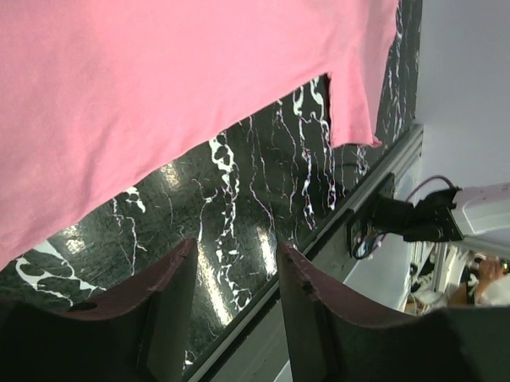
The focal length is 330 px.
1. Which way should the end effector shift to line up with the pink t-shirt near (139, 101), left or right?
Left
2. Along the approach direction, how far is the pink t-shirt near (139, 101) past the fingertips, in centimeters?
11.5 cm
